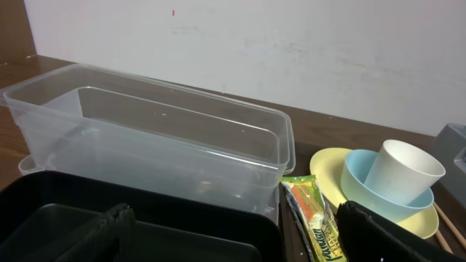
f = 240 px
<question>you're the gripper. is the cup at pixel [406, 170] less than 150 mm from your fingertips?
A: Yes B: No</question>
<answer>B</answer>
